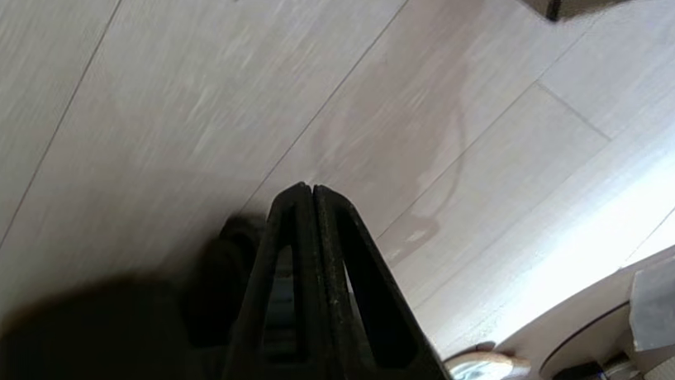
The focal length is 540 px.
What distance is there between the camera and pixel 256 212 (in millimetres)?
543

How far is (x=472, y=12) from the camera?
1.559 feet

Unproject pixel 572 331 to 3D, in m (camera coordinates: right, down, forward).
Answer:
(0.454, 0.280, 1.100)

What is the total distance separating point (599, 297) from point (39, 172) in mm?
962

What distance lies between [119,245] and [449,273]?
18.16 inches

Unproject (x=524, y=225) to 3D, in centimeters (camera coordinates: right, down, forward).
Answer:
(24.4, 4.9, 75.1)

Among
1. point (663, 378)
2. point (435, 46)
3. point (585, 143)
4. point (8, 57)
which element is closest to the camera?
point (8, 57)

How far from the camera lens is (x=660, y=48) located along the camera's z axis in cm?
59.6

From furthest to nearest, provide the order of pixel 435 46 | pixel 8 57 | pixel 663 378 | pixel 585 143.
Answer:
pixel 663 378 > pixel 585 143 > pixel 435 46 > pixel 8 57

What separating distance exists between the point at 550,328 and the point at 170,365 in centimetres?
84.1

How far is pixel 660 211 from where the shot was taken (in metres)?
0.859

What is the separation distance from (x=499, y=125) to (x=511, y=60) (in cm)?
7.8

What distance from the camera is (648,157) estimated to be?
74.0 centimetres

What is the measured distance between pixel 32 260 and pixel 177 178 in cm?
16.3

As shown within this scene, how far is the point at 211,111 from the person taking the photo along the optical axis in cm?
44.1

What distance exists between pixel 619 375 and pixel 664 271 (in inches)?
16.18

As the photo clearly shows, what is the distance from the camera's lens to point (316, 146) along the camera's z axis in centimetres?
51.1

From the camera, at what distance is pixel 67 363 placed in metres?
0.442

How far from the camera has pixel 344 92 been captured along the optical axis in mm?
480

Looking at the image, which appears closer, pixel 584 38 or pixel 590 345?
pixel 584 38

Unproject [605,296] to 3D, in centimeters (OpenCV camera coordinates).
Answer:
(48.1, 19.7, 103.4)

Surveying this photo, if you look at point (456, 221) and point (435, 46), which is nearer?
point (435, 46)

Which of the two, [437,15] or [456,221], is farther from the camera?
[456,221]
